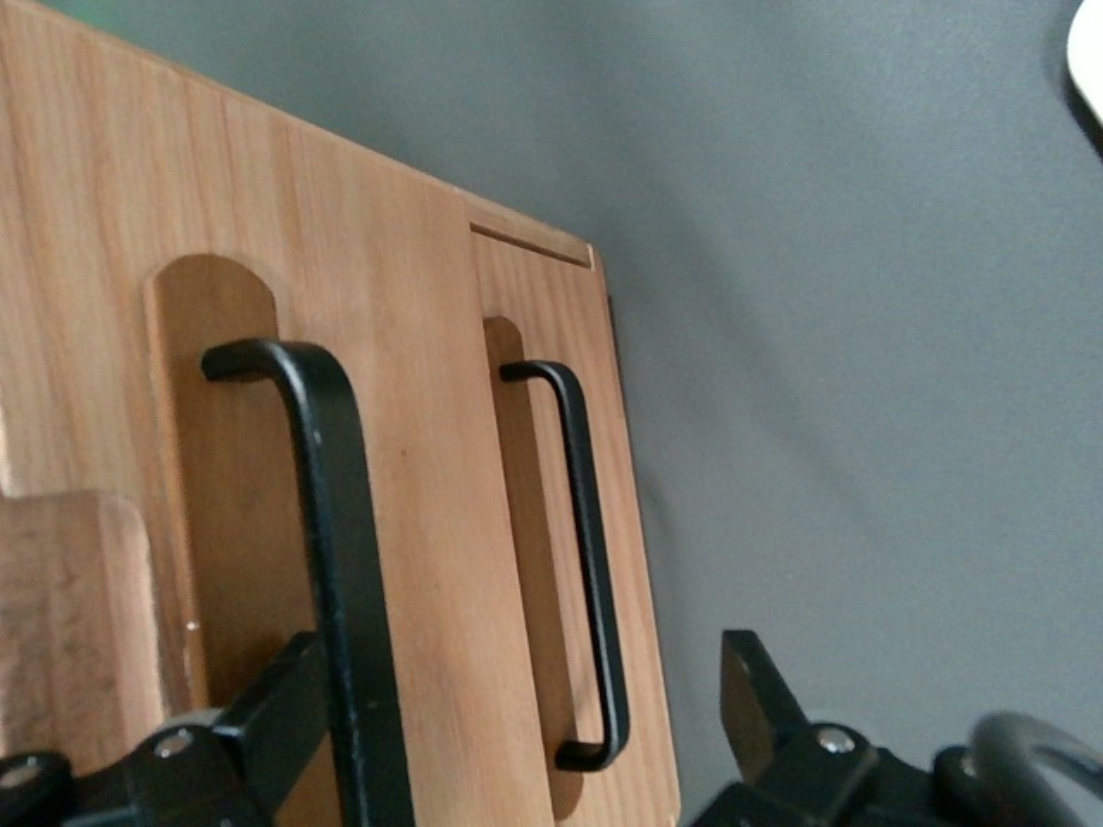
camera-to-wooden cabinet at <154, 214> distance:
157 mm.
